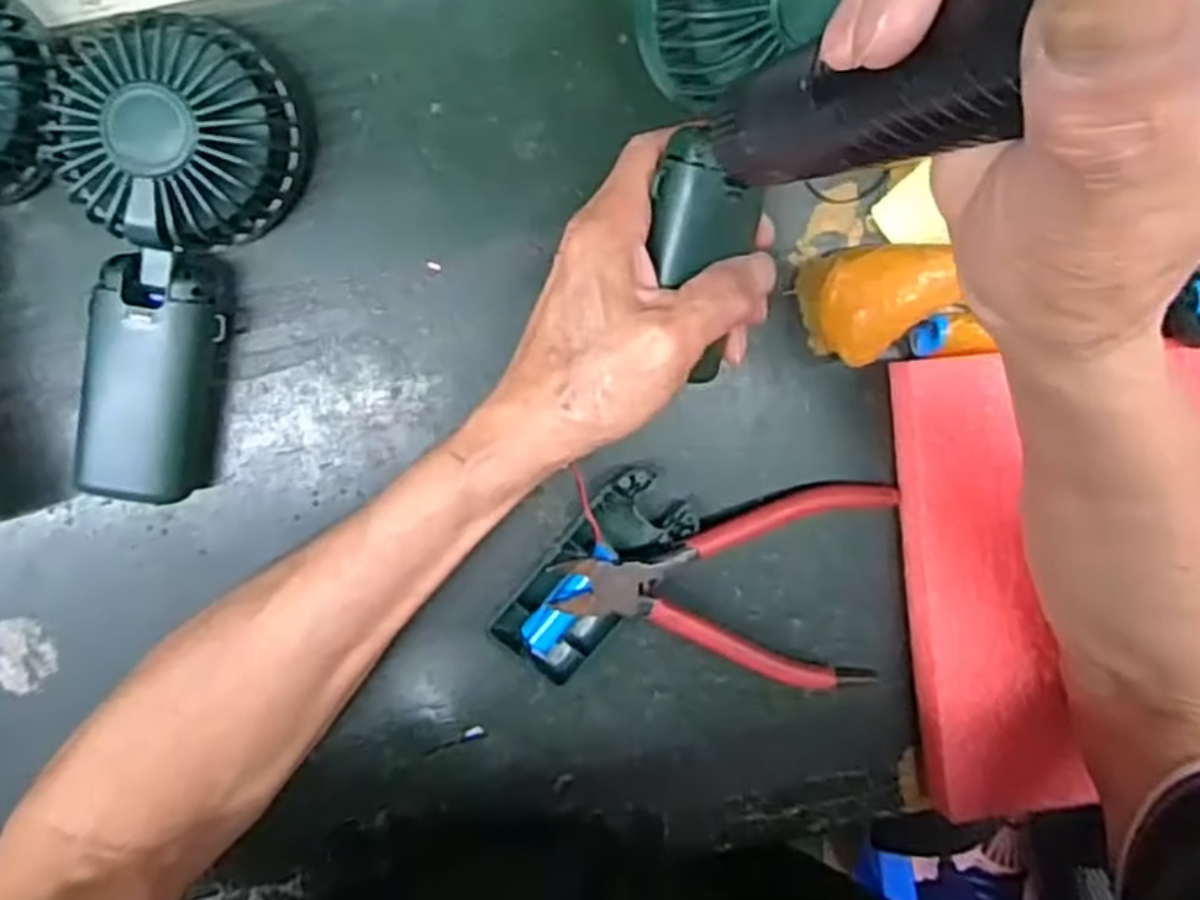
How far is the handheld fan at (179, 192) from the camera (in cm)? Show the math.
Edges: (179, 14), (179, 502)
Real size parallel to the image plane ~ 18.8 cm
Size in pixels = 502 - 14 = 488 px
Focal length ~ 880 px
Depth = focal length * real size / size in pixels = 880 * 18.8 / 488 = 33.9 cm
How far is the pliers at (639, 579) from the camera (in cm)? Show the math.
Edges: (555, 605), (898, 493)
Real size parallel to the image plane ~ 15.1 cm
Size in pixels = sqrt((898 - 555)**2 + (605 - 493)**2) = 361 px
Depth = focal length * real size / size in pixels = 880 * 15.1 / 361 = 36.8 cm
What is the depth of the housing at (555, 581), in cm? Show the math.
Edges: (658, 471), (505, 645)
Real size parallel to the image plane ~ 9.8 cm
Size in pixels = sqrt((658 - 505)**2 + (645 - 471)**2) = 232 px
Depth = focal length * real size / size in pixels = 880 * 9.8 / 232 = 37.2 cm
